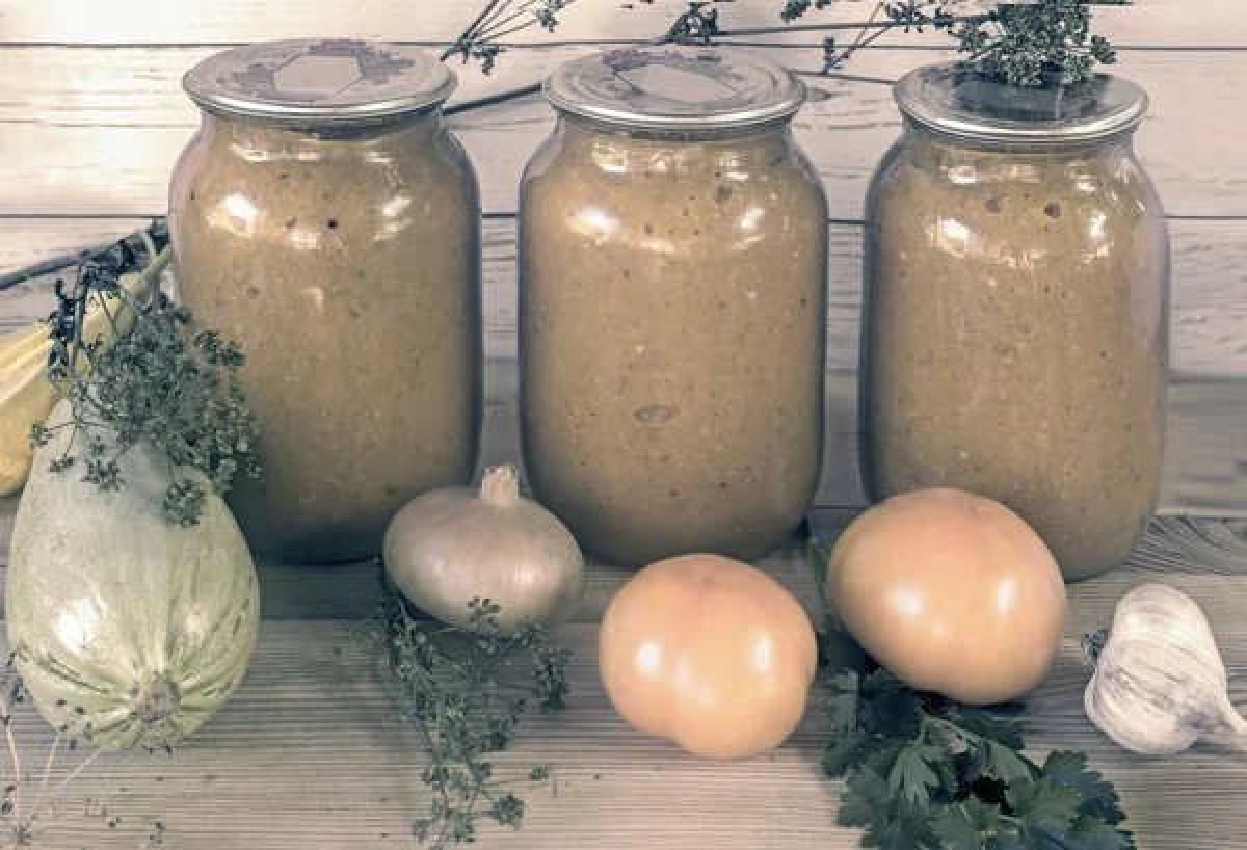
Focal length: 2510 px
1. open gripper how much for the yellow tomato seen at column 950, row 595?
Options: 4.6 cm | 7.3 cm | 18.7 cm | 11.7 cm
7.3 cm
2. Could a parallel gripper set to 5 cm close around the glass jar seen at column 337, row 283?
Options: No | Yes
No
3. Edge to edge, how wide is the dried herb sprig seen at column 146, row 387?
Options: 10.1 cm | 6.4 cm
6.4 cm
